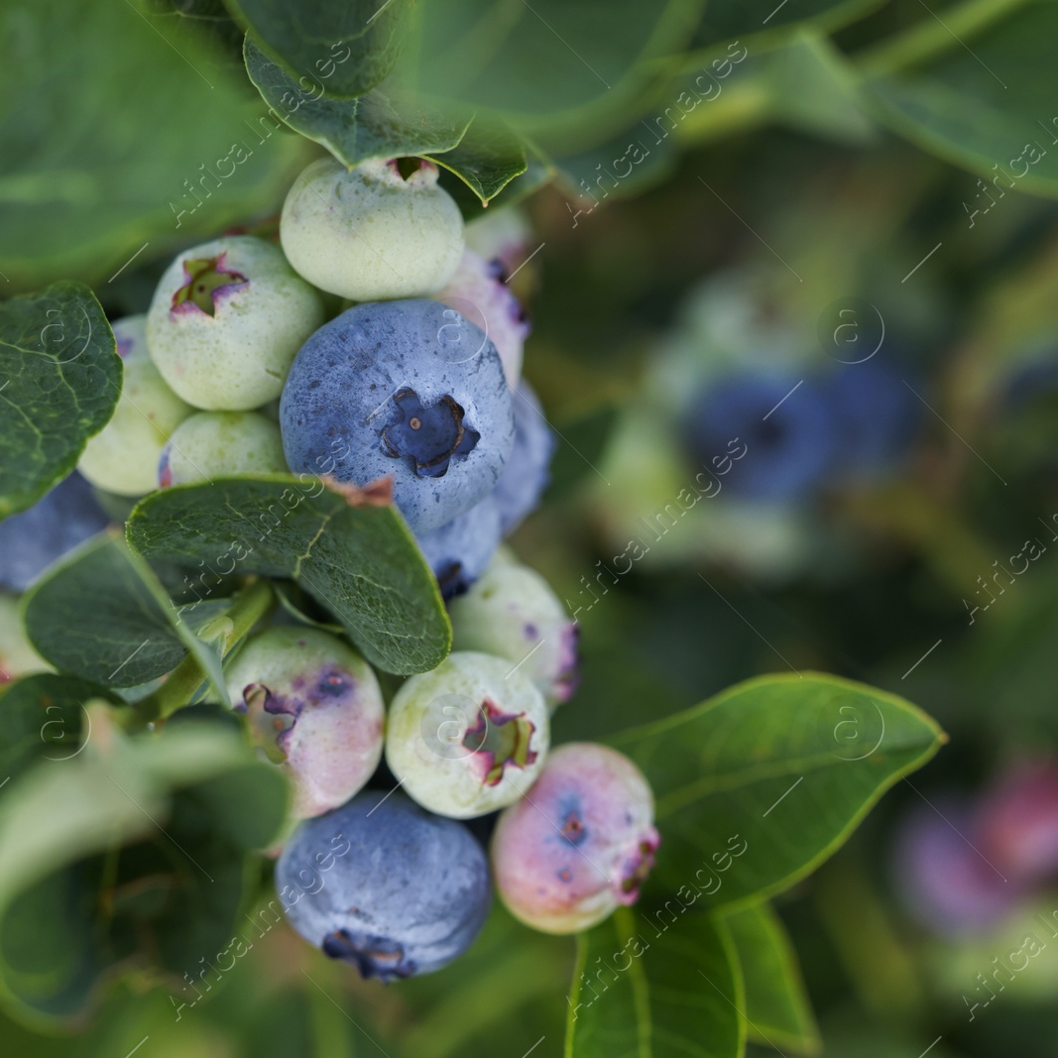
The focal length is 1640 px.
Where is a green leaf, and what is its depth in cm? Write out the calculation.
Pixel: (770, 780)
Opposite edges: (644, 898), (916, 708)
Apparent size = sqrt((916 - 644)^2 + (898 - 708)^2) = 332 px
Real size ≈ 2.5 cm
Distance = focal length * real size / apparent size = 1640 * 2.5 / 332 = 12.3 cm
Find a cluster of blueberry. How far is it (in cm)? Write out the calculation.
Pixel: (454, 502)
Opposite edges: (232, 235), (474, 939)
Apparent size = sqrt((474 - 232)^2 + (939 - 235)^2) = 744 px
Real size ≈ 5.0 cm
Distance = focal length * real size / apparent size = 1640 * 5.0 / 744 = 11.0 cm
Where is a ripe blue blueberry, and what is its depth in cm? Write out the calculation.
Pixel: (403, 408)
Opposite edges: (295, 357), (507, 457)
Apparent size = sqrt((507 - 295)^2 + (457 - 357)^2) = 234 px
Real size ≈ 1.5 cm
Distance = focal length * real size / apparent size = 1640 * 1.5 / 234 = 10.5 cm
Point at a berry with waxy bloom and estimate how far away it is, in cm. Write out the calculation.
Pixel: (577, 841)
Opposite edges: (532, 927), (623, 754)
Apparent size = sqrt((623 - 532)^2 + (927 - 754)^2) = 195 px
Real size ≈ 1.4 cm
Distance = focal length * real size / apparent size = 1640 * 1.4 / 195 = 11.8 cm
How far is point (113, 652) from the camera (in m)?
0.11
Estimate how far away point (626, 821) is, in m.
0.12
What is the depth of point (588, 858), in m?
0.11
